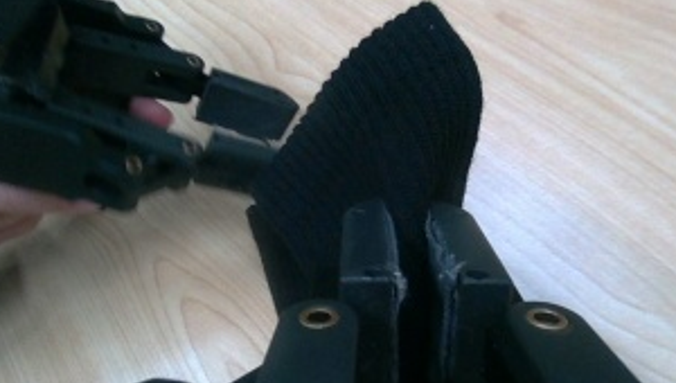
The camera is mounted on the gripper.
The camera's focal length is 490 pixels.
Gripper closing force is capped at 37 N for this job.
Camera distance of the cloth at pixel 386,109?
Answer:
113 millimetres.
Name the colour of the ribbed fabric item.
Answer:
Black, or very dark navy.
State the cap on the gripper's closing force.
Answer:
The closing force is capped at 37 N.
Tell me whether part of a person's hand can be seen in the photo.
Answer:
Yes, some fingers are partly visible at the left.
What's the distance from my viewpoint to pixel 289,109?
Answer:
219 millimetres.
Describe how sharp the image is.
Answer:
Somewhat soft and grainy.
